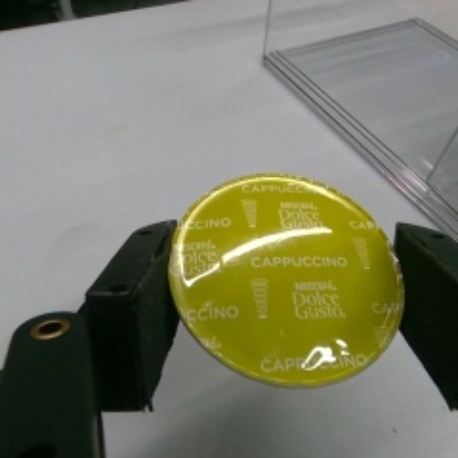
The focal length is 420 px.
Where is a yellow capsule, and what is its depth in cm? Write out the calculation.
Pixel: (285, 277)
Endpoints: (170, 281), (401, 281)
Apparent span = 401 - 170 = 231 px
Actual span: about 5.1 cm
Distance = focal length * actual span / apparent span = 420 * 5.1 / 231 = 9.3 cm
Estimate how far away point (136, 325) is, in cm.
7.1
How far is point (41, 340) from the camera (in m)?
0.06
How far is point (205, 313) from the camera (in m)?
0.09
